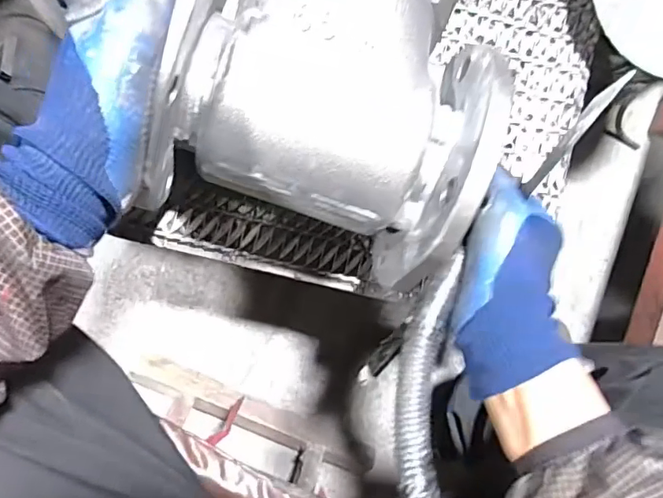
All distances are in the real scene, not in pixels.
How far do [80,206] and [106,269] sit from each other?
0.426 meters

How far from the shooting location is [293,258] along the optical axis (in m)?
0.461

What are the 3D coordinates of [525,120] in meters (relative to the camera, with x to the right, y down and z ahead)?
(0.183, -0.121, 0.486)

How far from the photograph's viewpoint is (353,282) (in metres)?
0.468

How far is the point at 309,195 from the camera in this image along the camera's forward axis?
0.329 meters

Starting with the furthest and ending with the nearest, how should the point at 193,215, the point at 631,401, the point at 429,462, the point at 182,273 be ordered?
the point at 182,273
the point at 193,215
the point at 631,401
the point at 429,462

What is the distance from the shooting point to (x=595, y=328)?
0.702m

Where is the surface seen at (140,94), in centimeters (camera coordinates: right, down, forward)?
(-8.9, -7.2, 24.2)

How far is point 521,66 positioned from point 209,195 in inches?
12.39

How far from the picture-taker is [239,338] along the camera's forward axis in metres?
0.655

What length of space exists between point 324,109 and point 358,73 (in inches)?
1.24

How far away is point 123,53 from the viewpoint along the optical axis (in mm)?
233

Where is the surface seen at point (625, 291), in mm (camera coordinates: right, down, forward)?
(396, 56, 695)

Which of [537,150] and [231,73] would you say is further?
[537,150]

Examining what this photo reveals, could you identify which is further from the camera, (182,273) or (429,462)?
(182,273)

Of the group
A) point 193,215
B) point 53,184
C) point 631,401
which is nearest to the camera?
point 53,184

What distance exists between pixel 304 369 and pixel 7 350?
0.460m

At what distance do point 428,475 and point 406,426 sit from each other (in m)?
0.028

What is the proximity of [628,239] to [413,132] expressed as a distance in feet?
1.785

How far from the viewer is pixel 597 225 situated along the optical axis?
2.315 feet

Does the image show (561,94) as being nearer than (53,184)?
No

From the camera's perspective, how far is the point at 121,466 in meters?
0.323

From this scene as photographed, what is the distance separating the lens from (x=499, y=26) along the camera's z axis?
0.484m
